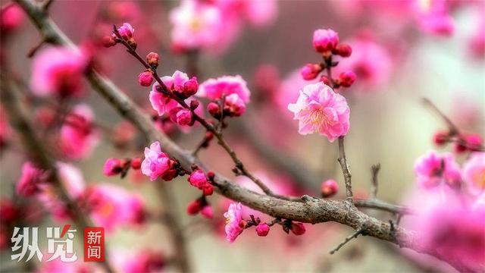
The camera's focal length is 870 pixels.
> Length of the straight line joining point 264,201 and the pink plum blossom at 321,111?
42mm
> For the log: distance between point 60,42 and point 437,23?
206mm
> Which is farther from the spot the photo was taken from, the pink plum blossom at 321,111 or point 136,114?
Point 136,114
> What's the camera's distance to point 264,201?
347mm
